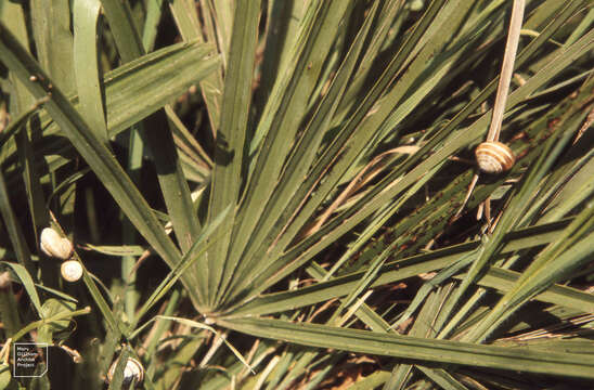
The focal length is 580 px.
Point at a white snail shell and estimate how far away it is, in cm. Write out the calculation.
Position in the image: (494, 157)
Opposite edges: (475, 153), (515, 160)
Apparent span = sqrt((515 - 475)^2 + (160 - 153)^2) = 41 px
Real span: about 1.8 cm
Depth = focal length * real span / apparent span = 580 * 1.8 / 41 = 25.5 cm
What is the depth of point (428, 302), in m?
0.28
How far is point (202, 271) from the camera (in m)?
0.27
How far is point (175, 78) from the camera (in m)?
0.25
